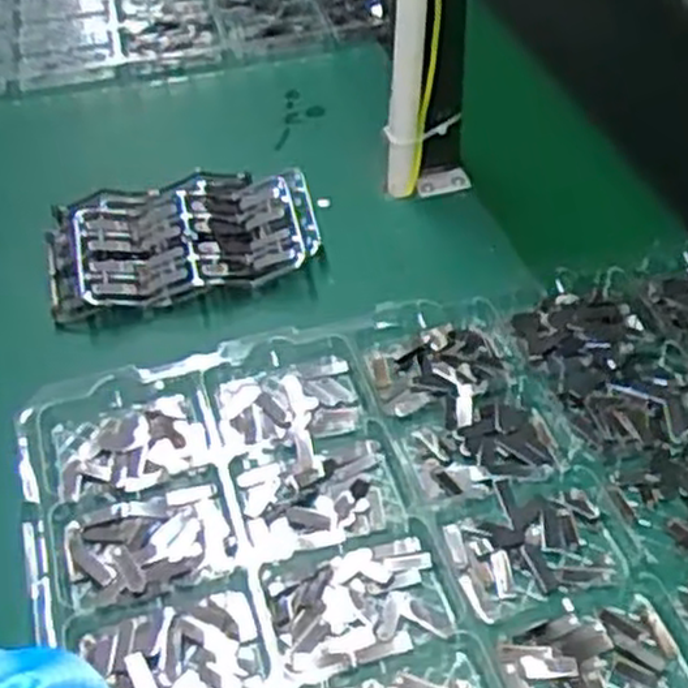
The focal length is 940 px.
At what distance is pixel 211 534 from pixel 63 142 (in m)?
0.455

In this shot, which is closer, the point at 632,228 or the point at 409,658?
the point at 409,658

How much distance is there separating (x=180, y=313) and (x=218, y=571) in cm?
20.6

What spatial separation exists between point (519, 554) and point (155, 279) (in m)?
0.304

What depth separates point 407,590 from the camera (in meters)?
0.469

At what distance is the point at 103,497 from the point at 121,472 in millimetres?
19

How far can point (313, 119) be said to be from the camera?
2.669 ft

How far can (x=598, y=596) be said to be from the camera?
459mm

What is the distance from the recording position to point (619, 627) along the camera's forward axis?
17.58 inches

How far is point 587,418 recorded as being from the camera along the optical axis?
0.542 m

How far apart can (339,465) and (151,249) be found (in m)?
0.221

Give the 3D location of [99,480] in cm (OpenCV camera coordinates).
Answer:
(-13.7, 7.7, 53.2)

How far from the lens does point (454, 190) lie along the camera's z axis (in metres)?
0.713

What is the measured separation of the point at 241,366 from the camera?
58.7 centimetres

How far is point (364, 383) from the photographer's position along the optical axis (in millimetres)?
574

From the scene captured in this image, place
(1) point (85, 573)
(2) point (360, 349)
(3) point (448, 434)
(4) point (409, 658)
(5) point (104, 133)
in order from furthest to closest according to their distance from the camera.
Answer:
(5) point (104, 133) → (2) point (360, 349) → (3) point (448, 434) → (1) point (85, 573) → (4) point (409, 658)

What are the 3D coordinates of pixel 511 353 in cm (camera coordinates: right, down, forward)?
(10.4, 0.6, 57.8)

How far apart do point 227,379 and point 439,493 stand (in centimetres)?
15.7

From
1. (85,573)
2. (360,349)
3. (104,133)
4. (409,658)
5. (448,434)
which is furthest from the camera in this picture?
(104,133)

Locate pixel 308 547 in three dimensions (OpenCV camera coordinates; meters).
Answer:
(-0.019, 0.108, 0.494)

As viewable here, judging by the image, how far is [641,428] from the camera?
20.95 inches

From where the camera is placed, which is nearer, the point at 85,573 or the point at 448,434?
the point at 85,573

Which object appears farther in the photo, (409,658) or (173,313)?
(173,313)
